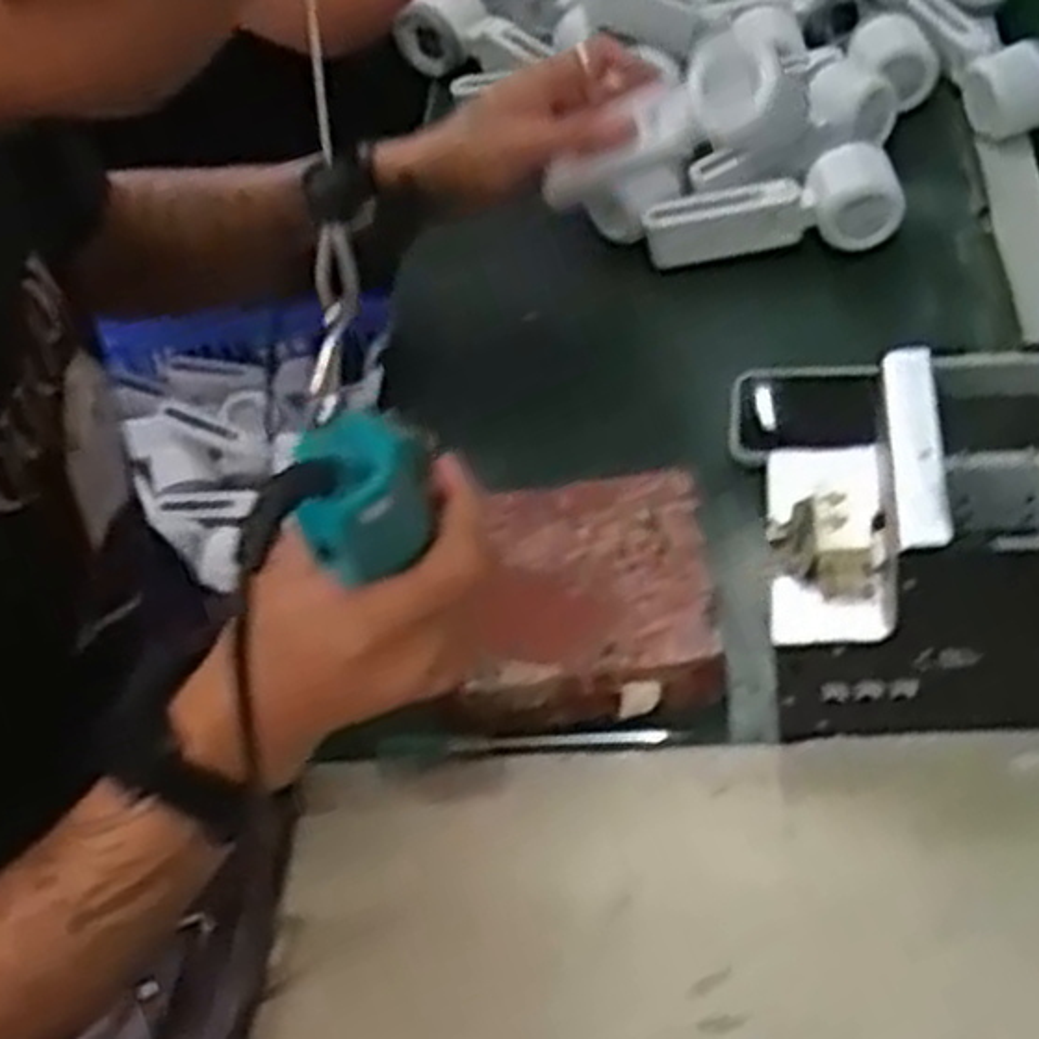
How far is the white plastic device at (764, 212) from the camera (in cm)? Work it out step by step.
Edges: (651, 263), (899, 183)
Physical size ≈ 17.4 cm
Apparent size = √((899 - 651)² + (263 - 183)²) = 261 px
Focal length ≈ 1450 px
Distance = focal length × physical size / apparent size = 1450 × 17.4 / 261 = 96.7 cm
